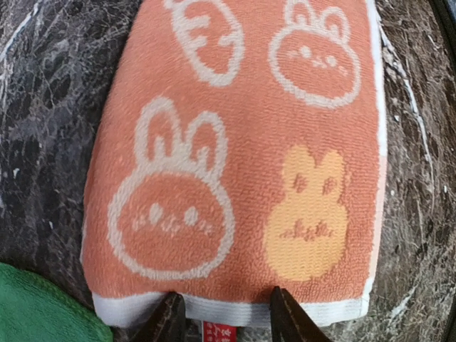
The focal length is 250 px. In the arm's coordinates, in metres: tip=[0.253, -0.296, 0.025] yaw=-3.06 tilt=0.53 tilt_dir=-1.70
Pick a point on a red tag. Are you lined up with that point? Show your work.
Red tag: pixel (214, 333)
Where the gripper would land: (227, 301)
Error right in the image: about -0.006 m
Error up in the image: about -0.020 m
Image right, in the arm's axes = (cos(yaw), sin(yaw)) = (cos(-3.06), sin(-3.06)) = (-0.997, -0.082)
Image up, in the arm's axes = (-sin(yaw), cos(yaw)) = (0.082, -0.997)
Move = error right * image right + error up * image up = -0.006 * (-0.997, -0.082) + (-0.020) * (0.082, -0.997) = (0.004, 0.020) m
Goal = tip + move = (0.253, -0.296) + (0.004, 0.020) = (0.257, -0.276) m
Length of the move = sqrt(0.004^2 + 0.020^2) = 0.02040 m
Lined up (within 0.02 m)? 0.02040 >= 0.02, so no
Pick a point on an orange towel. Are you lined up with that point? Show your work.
Orange towel: pixel (235, 187)
Where the gripper would land: (227, 301)
Error right in the image: about 0.003 m
Error up in the image: about 0.048 m
Image right, in the arm's axes = (cos(yaw), sin(yaw)) = (cos(-3.06), sin(-3.06)) = (-0.997, -0.082)
Image up, in the arm's axes = (-sin(yaw), cos(yaw)) = (0.082, -0.997)
Move = error right * image right + error up * image up = 0.003 * (-0.997, -0.082) + 0.048 * (0.082, -0.997) = (0.001, -0.048) m
Goal = tip + move = (0.253, -0.296) + (0.001, -0.048) = (0.254, -0.344) m
Length of the move = sqrt(0.001^2 + (-0.048)^2) = 0.048 m
Lined up (within 0.02 m)? 0.048 >= 0.02, so no
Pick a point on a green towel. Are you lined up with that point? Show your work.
Green towel: pixel (37, 313)
Where the gripper would land: (227, 301)
Error right in the image: about -0.099 m
Error up in the image: about -0.019 m
Image right, in the arm's axes = (cos(yaw), sin(yaw)) = (cos(-3.06), sin(-3.06)) = (-0.997, -0.082)
Image up, in the arm's axes = (-sin(yaw), cos(yaw)) = (0.082, -0.997)
Move = error right * image right + error up * image up = -0.099 * (-0.997, -0.082) + (-0.019) * (0.082, -0.997) = (0.097, 0.027) m
Goal = tip + move = (0.253, -0.296) + (0.097, 0.027) = (0.350, -0.269) m
Length of the move = sqrt(0.097^2 + 0.027^2) = 0.101 m
Lined up (within 0.02 m)? 0.101 >= 0.02, so no
